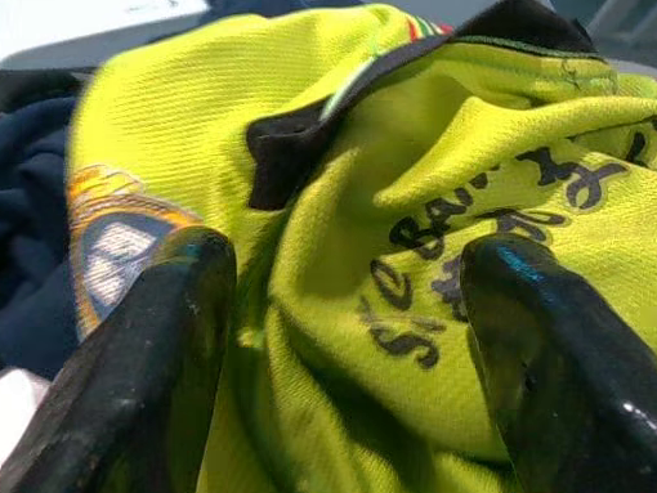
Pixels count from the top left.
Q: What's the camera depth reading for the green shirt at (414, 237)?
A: 13.1 centimetres.
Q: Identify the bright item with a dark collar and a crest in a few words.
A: A sports-style shirt.
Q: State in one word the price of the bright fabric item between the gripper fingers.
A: Unknown
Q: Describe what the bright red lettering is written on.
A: The lettering is black, on yellow-green fabric.
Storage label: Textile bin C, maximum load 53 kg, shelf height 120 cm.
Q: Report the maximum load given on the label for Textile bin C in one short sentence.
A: The maximum load for Textile bin C is 53 kg.
